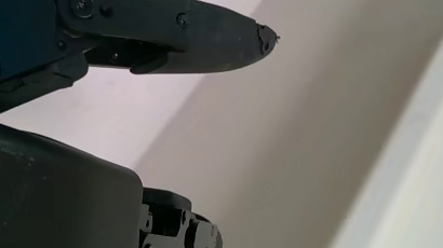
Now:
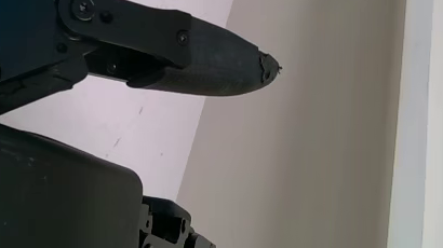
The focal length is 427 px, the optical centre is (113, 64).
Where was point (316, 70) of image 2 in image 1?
[309, 112]
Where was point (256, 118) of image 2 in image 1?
[232, 136]
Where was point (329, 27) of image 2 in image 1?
[339, 75]
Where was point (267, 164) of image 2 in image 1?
[226, 183]
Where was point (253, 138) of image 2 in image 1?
[221, 154]
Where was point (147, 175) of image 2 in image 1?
[100, 150]
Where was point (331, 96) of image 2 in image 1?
[313, 142]
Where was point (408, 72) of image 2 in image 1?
[398, 147]
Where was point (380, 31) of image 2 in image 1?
[389, 98]
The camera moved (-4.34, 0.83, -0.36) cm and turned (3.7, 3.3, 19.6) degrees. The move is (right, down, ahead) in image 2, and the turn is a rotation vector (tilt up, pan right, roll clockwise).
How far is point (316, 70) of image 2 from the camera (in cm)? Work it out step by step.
In image 1: (309, 112)
Lens distortion: small
With the camera's turn undone = (309, 112) rotated by (-3.7, -3.3, -19.6) degrees = (290, 75)
Parallax in x = 290 - 316 = -26 px
Pixels from centre = 290 - 113 = 177 px
Depth = (focal length * move right - pixels from centre * move ahead) / parallax = (427 * (-4.34) - 177 * (-0.36)) / (-26) = (-1853.18 - (-63.72)) / (-26) = -1789.46 / (-26) = 68.8 cm
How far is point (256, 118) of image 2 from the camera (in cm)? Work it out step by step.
In image 1: (232, 136)
Lens distortion: small
With the camera's turn undone = (232, 136) rotated by (-3.7, -3.3, -19.6) degrees = (229, 123)
Parallax in x = 229 - 256 = -27 px
Pixels from centre = 229 - 113 = 116 px
Depth = (focal length * move right - pixels from centre * move ahead) / parallax = (427 * (-4.34) - 116 * (-0.36)) / (-27) = (-1853.18 - (-41.76)) / (-27) = -1811.42 / (-27) = 67.1 cm
